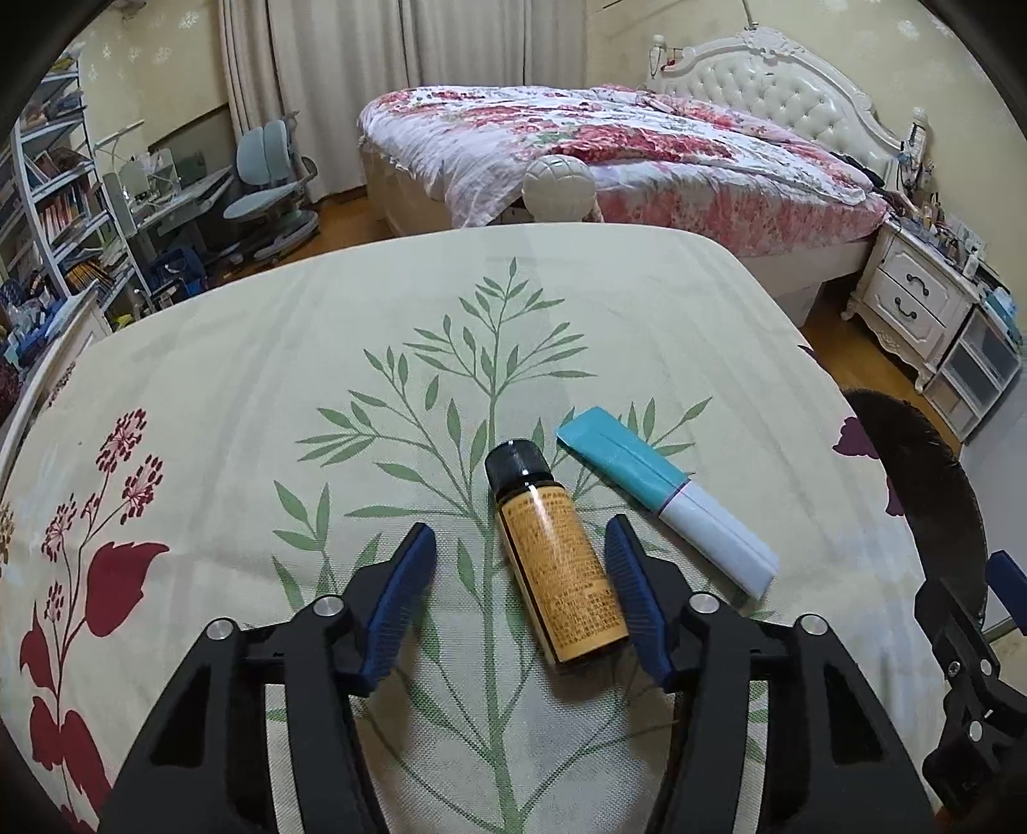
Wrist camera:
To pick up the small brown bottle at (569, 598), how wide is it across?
Probably around 2.3cm.
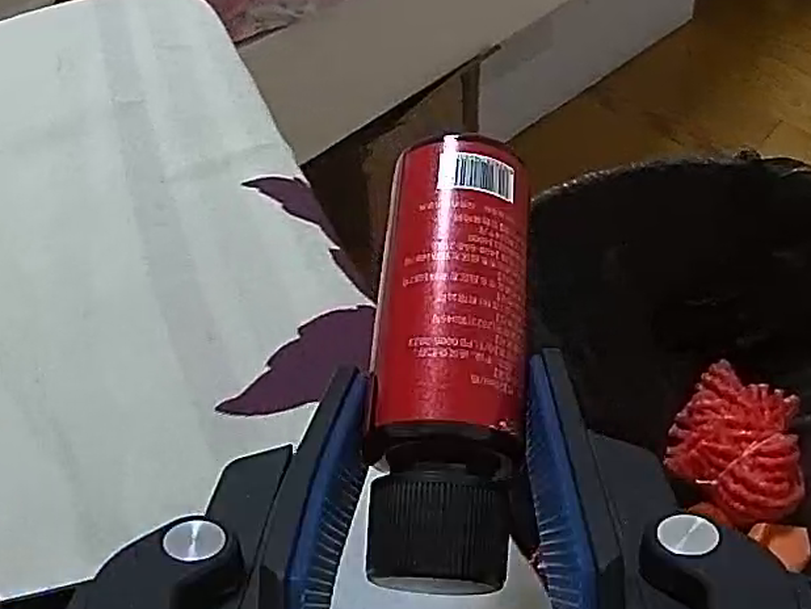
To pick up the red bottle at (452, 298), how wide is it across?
Probably around 2.1cm.
